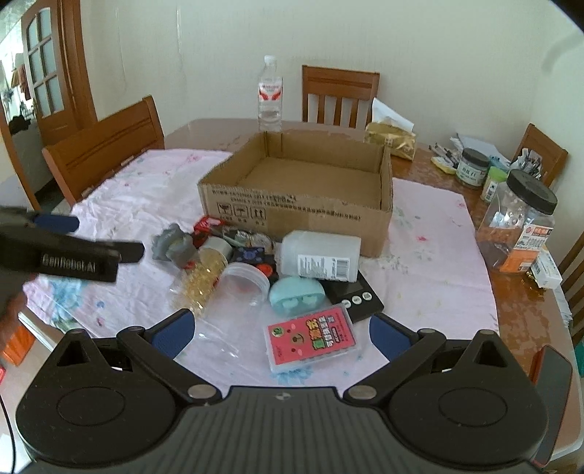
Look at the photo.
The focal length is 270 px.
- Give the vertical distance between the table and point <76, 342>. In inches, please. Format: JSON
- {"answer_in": 7.0}
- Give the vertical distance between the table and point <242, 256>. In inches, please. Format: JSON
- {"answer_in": 1.0}
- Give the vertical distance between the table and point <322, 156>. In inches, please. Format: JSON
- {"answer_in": 1.1}
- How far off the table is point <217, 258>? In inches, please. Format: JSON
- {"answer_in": 1.2}
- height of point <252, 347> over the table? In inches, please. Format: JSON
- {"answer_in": 0.0}
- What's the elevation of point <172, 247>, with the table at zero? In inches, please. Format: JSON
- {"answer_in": 1.3}
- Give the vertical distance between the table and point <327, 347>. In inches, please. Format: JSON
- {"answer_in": 0.6}
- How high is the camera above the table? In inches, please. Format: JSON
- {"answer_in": 9.8}
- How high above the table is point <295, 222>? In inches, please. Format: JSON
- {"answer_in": 1.5}
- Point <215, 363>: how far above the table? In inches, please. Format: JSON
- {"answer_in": 0.0}
